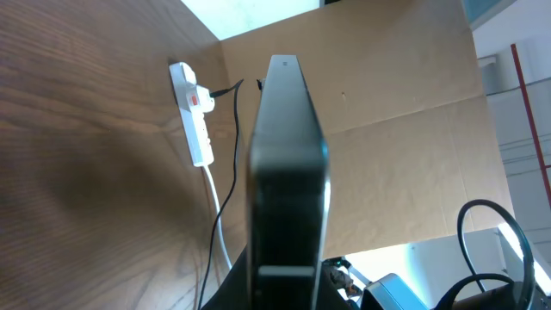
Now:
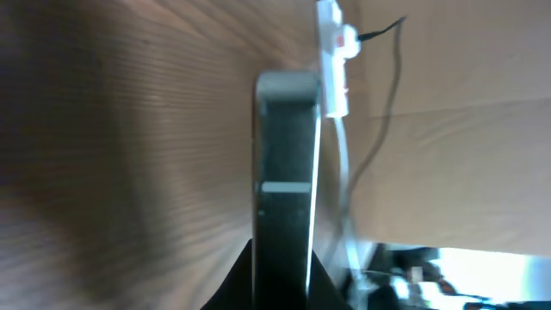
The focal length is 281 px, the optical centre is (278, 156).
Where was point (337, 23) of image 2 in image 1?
[192, 83]
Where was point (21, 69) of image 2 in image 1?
out of view
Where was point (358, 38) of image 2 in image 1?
[211, 95]
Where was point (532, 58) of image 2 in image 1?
[356, 96]
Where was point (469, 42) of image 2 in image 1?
[314, 86]
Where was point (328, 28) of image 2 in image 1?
[182, 89]
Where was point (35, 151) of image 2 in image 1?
out of view
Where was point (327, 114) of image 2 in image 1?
[195, 164]
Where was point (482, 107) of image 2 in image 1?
[332, 135]
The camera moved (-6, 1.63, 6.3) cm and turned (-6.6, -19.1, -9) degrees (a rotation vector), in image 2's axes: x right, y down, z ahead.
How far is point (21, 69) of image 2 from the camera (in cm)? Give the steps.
Same point in image 1: out of view, so can't triangulate
Depth by eye: about 12.2 cm
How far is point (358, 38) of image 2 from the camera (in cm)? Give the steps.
Same point in image 1: (211, 95)
Lens distortion: small
Without the rotation = (211, 95) rotated by (6.6, 19.1, 9) degrees = (318, 59)
Disparity in x = 318 - 358 = -40 px
Pixels from centre = 318 - 278 = 40 px
Depth = (focal length * move right - pixels from centre * move ahead) / disparity = (281 * (-6) - 40 * 6.3) / (-40) = (-1686 - 252) / (-40) = -1938 / (-40) = 48.5 cm
